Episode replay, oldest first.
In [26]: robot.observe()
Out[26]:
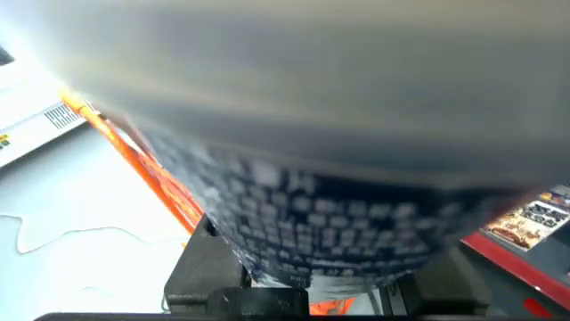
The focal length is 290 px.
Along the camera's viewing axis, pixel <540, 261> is 0.571 m out.
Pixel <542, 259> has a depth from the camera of 0.571 m.
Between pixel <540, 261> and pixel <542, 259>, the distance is 0.006 m.
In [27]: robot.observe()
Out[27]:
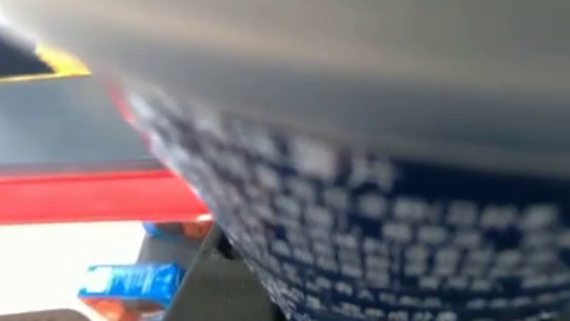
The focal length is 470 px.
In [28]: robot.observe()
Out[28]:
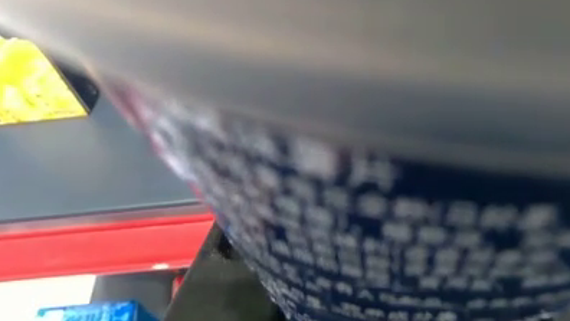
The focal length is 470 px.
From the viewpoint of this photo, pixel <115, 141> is 0.387 m away.
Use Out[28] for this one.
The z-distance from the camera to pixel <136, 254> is 0.359 m.
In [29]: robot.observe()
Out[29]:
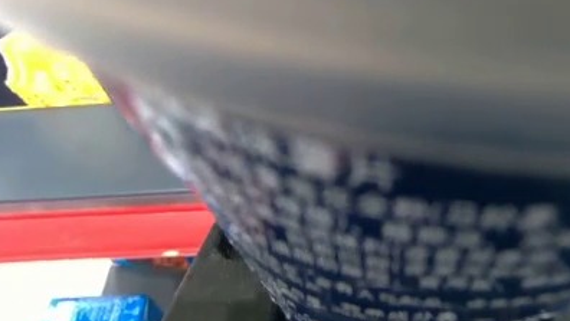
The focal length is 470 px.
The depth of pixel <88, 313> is 0.639 m.
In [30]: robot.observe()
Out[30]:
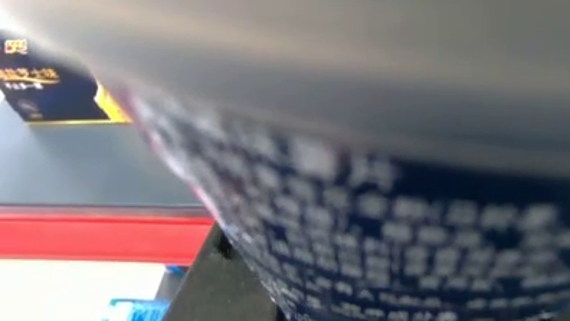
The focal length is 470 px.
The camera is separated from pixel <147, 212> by 0.390 m.
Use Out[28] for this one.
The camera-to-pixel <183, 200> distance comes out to 0.351 m.
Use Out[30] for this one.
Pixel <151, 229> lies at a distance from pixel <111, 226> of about 0.033 m.
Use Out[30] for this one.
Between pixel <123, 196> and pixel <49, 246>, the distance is 0.077 m.
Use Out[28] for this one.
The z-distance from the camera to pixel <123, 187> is 0.363 m.
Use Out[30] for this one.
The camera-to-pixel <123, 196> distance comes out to 0.400 m.
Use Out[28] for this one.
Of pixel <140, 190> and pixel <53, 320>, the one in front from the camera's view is pixel <140, 190>.
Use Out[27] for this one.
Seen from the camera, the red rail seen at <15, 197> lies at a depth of 0.377 m.
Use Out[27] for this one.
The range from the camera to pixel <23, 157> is 0.380 m.
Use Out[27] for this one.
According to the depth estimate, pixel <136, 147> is 0.365 m from the camera.
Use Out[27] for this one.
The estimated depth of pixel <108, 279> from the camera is 0.657 m.
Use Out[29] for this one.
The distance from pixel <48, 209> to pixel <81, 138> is 0.060 m.
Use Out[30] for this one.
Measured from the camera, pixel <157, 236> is 0.393 m away.
